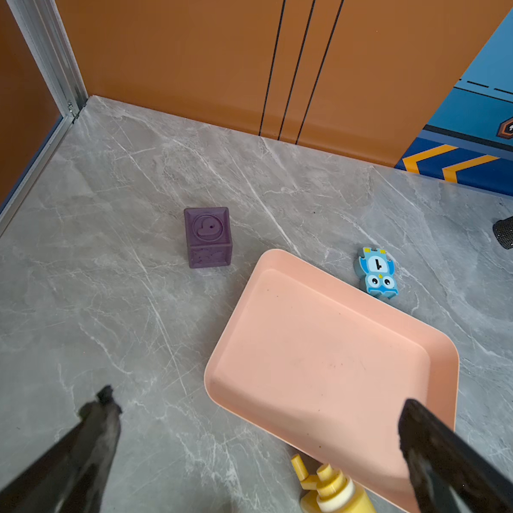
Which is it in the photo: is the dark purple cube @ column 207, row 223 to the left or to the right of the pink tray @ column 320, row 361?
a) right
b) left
b)
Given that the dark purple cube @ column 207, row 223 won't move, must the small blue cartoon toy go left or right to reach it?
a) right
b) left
b)
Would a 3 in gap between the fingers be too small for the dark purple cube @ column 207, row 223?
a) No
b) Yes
a)
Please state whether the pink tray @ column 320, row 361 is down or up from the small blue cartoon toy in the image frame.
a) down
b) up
a)
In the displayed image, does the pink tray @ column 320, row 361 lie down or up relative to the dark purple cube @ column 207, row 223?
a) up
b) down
b)
